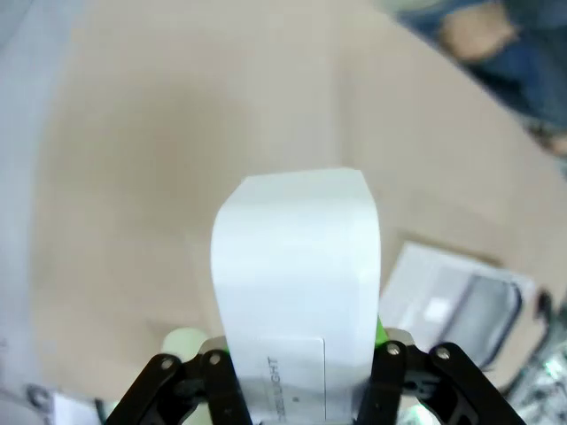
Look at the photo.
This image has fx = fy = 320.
How far away from the viewer does the spot at x=208, y=328 sit (centimetres)?
=> 37.6cm
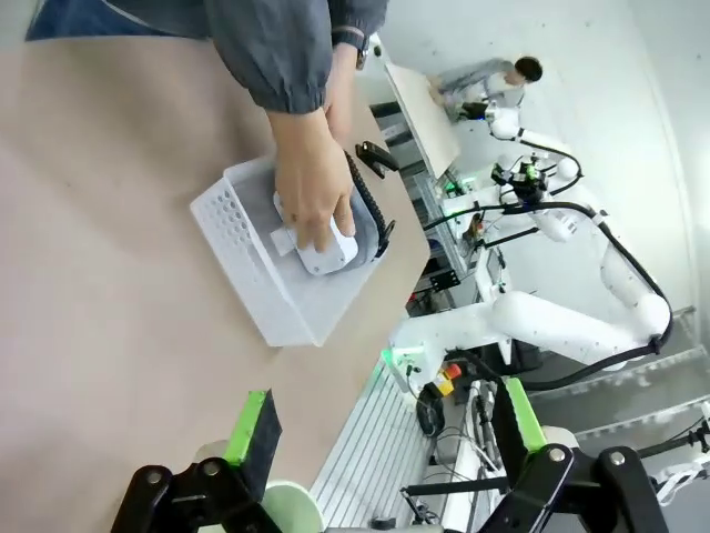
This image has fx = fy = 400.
How far away from the viewer does the spot at x=194, y=273 sit (centimetres)?
=> 40.2cm
